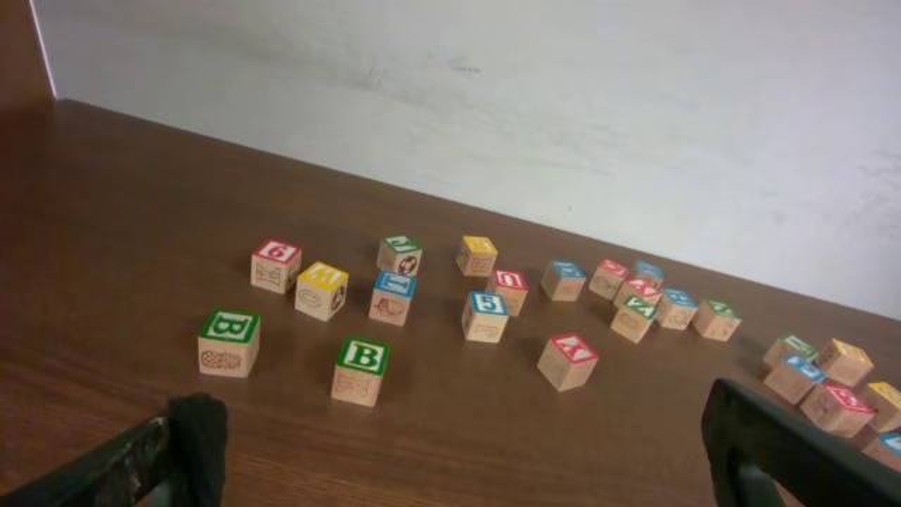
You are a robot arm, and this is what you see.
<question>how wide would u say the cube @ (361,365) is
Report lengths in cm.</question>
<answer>About 2.9cm.</answer>
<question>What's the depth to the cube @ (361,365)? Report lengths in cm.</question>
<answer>About 29.1cm.</answer>
